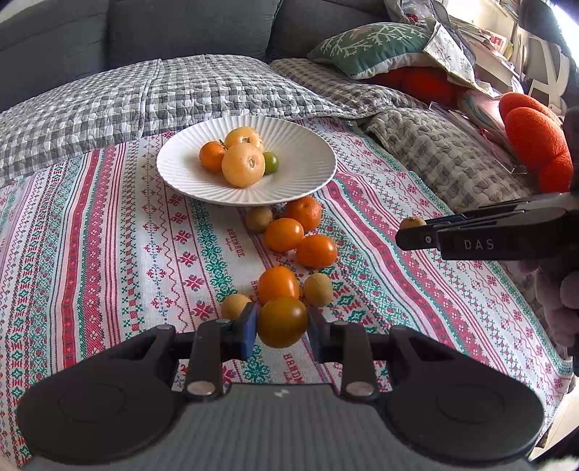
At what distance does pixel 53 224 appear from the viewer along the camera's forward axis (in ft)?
0.79

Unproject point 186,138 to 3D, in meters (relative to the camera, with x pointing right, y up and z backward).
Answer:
(-0.127, 0.147, -0.327)

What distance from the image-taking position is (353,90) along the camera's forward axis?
50.5cm

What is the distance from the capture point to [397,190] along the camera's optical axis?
1.141 feet

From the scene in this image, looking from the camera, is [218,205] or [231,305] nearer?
[231,305]

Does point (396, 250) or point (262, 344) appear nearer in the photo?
point (262, 344)

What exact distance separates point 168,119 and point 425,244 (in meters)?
0.42

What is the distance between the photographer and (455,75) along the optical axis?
0.45 meters

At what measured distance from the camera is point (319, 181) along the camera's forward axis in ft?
0.91

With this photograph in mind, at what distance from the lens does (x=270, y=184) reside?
1.035 feet

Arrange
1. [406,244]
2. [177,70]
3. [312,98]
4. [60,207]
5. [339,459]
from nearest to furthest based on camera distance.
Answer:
[339,459]
[406,244]
[60,207]
[312,98]
[177,70]

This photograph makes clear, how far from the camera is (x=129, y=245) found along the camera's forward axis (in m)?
0.23

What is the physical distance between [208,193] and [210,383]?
0.733 feet

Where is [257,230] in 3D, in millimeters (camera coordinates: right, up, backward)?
(-23, 17, -266)

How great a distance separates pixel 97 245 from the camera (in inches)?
9.00

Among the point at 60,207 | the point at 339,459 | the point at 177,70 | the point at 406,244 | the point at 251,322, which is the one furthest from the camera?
the point at 177,70

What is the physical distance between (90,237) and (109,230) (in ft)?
0.08

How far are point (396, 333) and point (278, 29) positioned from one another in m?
1.01

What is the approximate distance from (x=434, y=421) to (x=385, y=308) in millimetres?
187

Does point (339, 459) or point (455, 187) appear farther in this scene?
point (455, 187)

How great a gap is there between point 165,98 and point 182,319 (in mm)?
383

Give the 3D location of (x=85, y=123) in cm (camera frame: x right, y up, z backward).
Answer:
(-32.3, 20.5, -32.3)

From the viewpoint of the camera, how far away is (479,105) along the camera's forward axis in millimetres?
460
